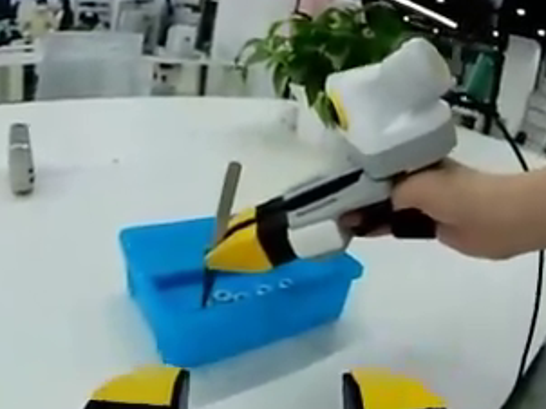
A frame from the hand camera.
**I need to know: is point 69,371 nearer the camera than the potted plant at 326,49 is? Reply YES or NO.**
YES

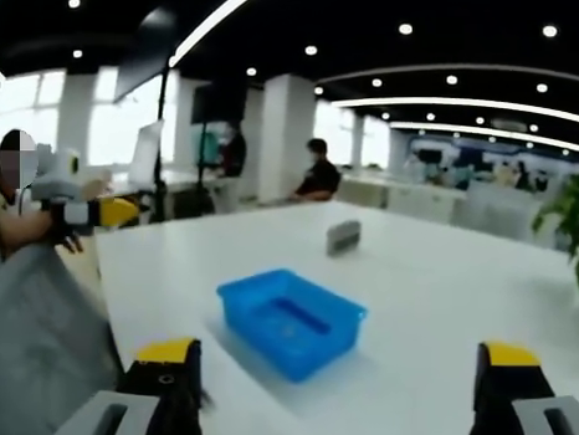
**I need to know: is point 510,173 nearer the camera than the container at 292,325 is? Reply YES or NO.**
NO

